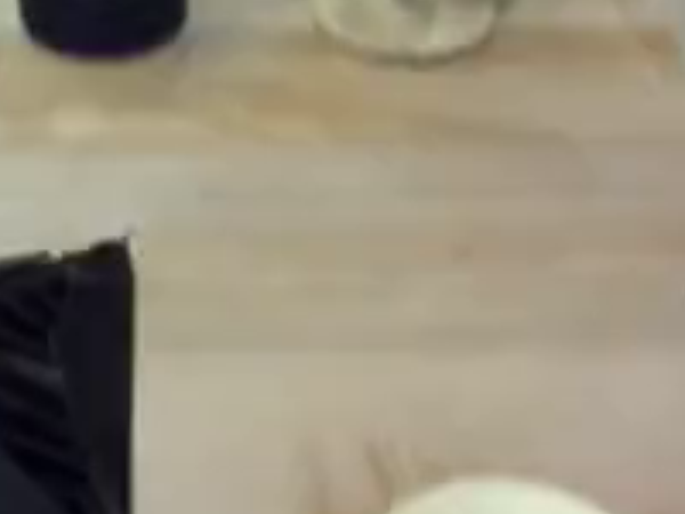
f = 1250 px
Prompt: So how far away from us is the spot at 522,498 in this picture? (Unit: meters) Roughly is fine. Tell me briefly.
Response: I'd say 0.48m.

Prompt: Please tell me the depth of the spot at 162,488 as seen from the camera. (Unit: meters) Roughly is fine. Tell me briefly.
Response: Close to 0.47m.

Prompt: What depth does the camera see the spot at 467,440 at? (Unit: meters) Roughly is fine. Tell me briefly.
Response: The camera is 0.50m from the spot at 467,440.

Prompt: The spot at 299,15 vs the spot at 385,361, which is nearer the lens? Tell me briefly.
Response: Should be the spot at 385,361.

